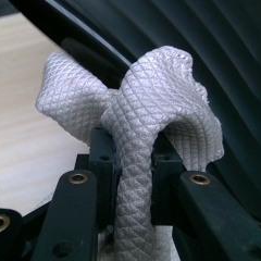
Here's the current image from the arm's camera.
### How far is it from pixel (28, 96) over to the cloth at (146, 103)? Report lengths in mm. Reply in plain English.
I'd say 265 mm.

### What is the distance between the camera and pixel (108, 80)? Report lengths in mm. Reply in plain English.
Looks like 112 mm.

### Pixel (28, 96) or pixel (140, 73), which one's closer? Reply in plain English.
Looks like pixel (140, 73).

